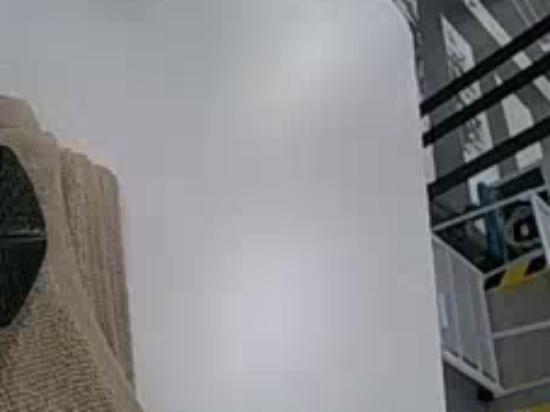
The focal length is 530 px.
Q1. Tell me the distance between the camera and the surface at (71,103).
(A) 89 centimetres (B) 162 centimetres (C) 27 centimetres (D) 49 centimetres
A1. C

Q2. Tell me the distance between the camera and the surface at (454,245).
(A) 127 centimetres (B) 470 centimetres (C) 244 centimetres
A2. C

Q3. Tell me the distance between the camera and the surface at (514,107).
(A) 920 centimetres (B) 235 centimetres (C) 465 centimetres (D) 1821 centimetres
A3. C

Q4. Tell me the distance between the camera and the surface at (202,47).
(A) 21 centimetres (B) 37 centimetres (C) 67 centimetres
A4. B

